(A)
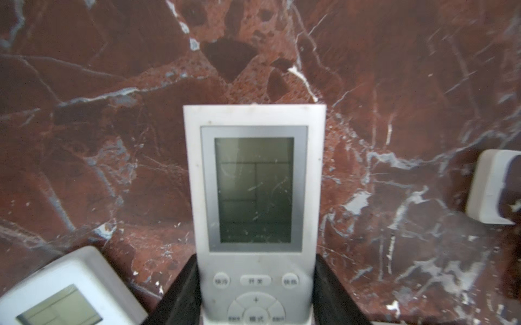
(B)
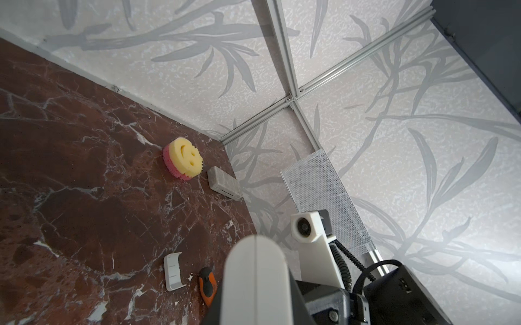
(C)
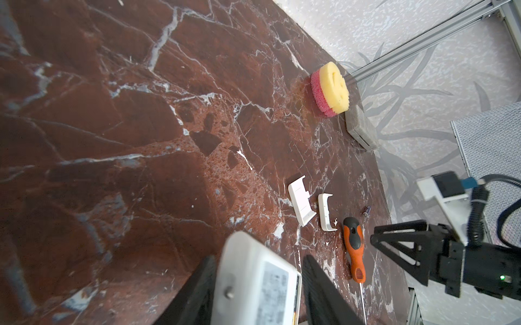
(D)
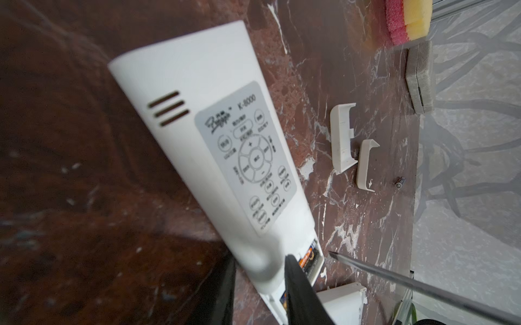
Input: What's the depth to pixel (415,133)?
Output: 18.7 inches
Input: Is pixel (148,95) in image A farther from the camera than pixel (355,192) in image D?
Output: no
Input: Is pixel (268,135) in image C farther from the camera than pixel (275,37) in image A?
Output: yes
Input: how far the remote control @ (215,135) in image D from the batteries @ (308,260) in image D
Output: 4.0 inches
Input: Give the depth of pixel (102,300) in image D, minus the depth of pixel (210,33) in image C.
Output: -5.9 inches
